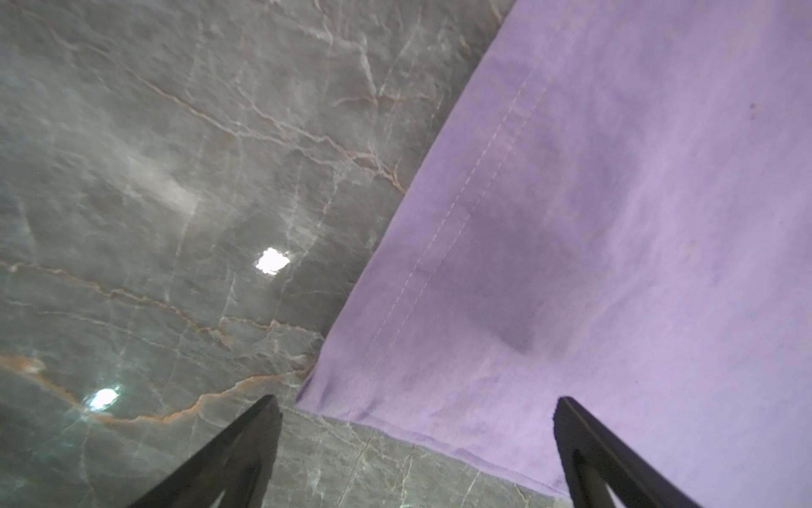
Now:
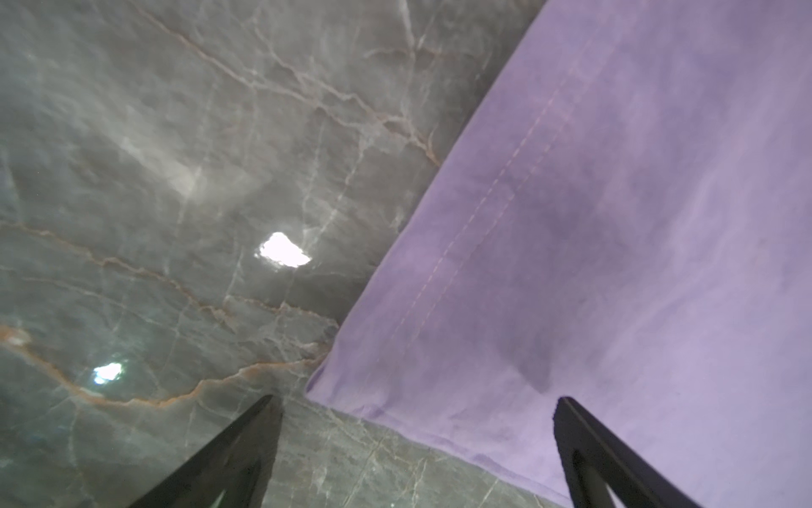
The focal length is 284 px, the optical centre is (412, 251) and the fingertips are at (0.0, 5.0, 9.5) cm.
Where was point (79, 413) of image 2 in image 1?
[90, 432]
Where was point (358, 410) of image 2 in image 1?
[345, 414]
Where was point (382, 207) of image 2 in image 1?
[357, 231]
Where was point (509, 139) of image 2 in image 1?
[461, 169]
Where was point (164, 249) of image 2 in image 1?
[164, 279]
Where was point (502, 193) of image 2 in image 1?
[459, 214]
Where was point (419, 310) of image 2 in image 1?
[394, 320]
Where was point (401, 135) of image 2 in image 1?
[370, 168]
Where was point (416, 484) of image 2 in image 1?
[404, 480]
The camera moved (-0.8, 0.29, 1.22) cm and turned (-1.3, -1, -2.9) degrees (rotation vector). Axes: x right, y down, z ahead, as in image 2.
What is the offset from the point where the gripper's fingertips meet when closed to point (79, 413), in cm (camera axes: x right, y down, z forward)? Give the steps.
Match in image 1: (90, 432)
Lens distortion: small
With the camera's turn undone = (90, 432) rotated by (1.3, 1, 2.9) degrees = (97, 404)
Shift in x = 97 - 79 = 18 px
Pixels from centre = 97 - 412 = -315 px
Depth = (focal length * move right - pixels from centre * move ahead) / shift = (284 * (-0.8) - (-315) * 1.22) / 18 = (-227.2 - (-384.3)) / 18 = 157.1 / 18 = 8.7 cm
Right of the camera ≈ -10.3 cm
Down from the camera ≈ 4.7 cm
From the fingertips = (right, down, depth) - fingertips = (-10.3, 4.7, 8.7) - (0.0, 5.0, 9.5) = (-10.3, -0.3, -0.8) cm
Between the fingers? no
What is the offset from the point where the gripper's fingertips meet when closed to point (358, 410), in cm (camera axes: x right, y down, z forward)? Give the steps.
Match in image 1: (345, 414)
Lens distortion: small
With the camera's turn undone = (345, 414) rotated by (1.3, 1, 2.9) degrees = (343, 401)
Shift in x = 343 - 358 = -15 px
Pixels from centre = 343 - 412 = -69 px
Depth = (focal length * move right - pixels from centre * move ahead) / shift = (284 * (-0.8) - (-69) * 1.22) / (-15) = (-227.2 - (-84.18)) / (-15) = -143.02 / (-15) = 9.5 cm
Right of the camera ≈ -1.8 cm
Down from the camera ≈ 5.0 cm
From the fingertips = (right, down, depth) - fingertips = (-1.8, 5.0, 9.5) - (0.0, 5.0, 9.5) = (-1.8, 0.0, 0.0) cm
Between the fingers? yes
